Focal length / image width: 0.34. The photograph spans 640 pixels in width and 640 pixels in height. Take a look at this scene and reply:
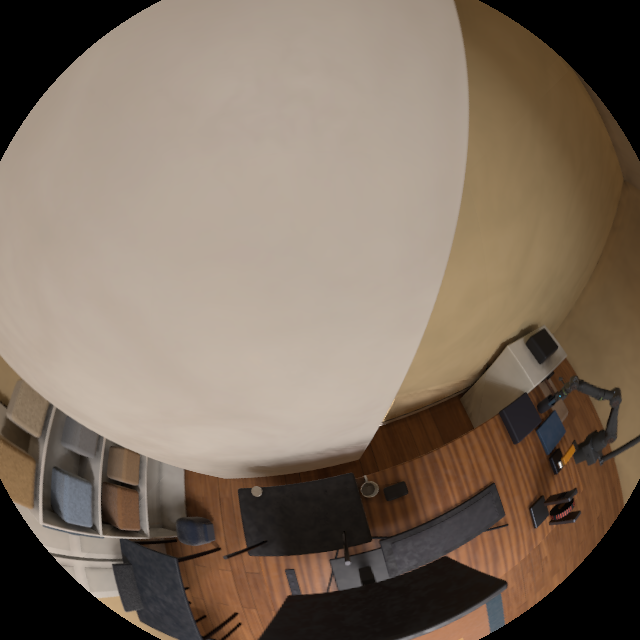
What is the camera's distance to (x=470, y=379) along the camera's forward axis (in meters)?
1.58

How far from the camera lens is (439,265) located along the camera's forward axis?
0.778 ft

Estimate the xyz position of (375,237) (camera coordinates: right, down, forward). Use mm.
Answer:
(55, -81, 196)

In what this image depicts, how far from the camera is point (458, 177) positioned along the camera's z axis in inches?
6.15

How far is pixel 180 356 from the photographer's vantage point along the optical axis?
0.834ft

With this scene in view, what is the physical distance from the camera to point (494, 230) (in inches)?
20.06

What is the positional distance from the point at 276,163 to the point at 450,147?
166 mm

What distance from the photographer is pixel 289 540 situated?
58.7 centimetres

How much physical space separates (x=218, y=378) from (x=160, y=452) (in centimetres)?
80.1

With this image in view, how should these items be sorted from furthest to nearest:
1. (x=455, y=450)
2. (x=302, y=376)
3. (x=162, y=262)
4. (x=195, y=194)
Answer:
(x=455, y=450)
(x=302, y=376)
(x=162, y=262)
(x=195, y=194)

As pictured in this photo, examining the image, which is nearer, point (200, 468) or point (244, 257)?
point (244, 257)

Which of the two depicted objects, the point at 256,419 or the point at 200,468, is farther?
the point at 200,468

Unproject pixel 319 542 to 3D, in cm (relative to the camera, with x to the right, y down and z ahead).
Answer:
(-0.2, 97.1, 57.8)

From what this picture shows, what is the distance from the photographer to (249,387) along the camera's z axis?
340mm

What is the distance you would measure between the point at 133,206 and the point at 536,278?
1.54 meters

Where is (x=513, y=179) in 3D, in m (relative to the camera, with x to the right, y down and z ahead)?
(0.612, -0.444, 0.374)

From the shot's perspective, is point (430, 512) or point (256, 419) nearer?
point (256, 419)

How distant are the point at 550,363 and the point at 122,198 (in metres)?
2.12

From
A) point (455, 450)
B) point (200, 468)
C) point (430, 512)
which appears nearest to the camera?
point (430, 512)

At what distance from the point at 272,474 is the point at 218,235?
5.785 feet

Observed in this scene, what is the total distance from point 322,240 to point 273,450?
78.8 cm

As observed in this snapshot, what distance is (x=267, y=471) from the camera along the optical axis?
3.847 ft

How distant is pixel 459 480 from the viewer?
2.434 feet
